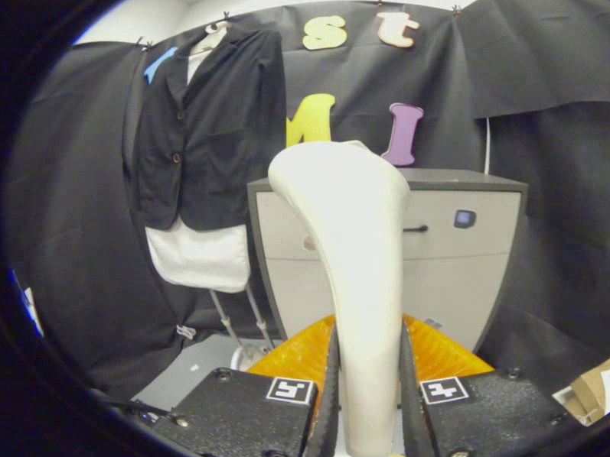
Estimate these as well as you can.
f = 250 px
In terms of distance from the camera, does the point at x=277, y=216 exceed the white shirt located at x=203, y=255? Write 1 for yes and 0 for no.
0
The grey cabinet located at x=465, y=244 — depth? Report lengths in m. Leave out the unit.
0.405
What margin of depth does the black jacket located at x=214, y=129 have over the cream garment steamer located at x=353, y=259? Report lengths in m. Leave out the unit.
0.367
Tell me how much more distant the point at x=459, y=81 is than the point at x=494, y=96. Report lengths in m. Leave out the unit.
0.144
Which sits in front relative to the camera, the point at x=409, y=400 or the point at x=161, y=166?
point at x=409, y=400
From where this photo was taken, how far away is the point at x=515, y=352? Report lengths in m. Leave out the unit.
0.609
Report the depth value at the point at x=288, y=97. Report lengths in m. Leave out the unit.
0.848
